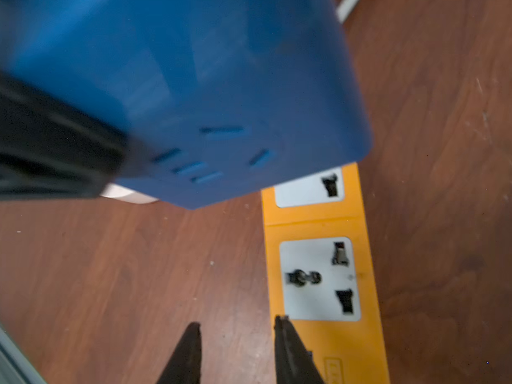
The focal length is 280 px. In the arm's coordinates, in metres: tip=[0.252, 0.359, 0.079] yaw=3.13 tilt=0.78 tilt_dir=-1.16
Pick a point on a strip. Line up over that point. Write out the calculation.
Strip: pixel (323, 279)
Going straight down, the gripper lands at: (276, 317)
Gap right in the picture ≈ 0.023 m
Gap up in the picture ≈ 0.016 m
Picture right, in the arm's axes = (cos(yaw), sin(yaw)) = (cos(3.13), sin(3.13)) = (-1.000, 0.012)
Picture up, in the arm's axes = (-sin(yaw), cos(yaw)) = (-0.012, -1.000)
Move = gap right × picture right + gap up × picture up = 0.023 × (-1.000, 0.012) + 0.016 × (-0.012, -1.000) = (-0.023, -0.016) m
Goal = tip + move = (0.252, 0.359) + (-0.023, -0.016) = (0.229, 0.343) m
Length of the move = √((-0.023)² + (-0.016)²) = 0.028 m
Lined up before moving (within 0.02 m)? 0.028 ≥ 0.02, so no
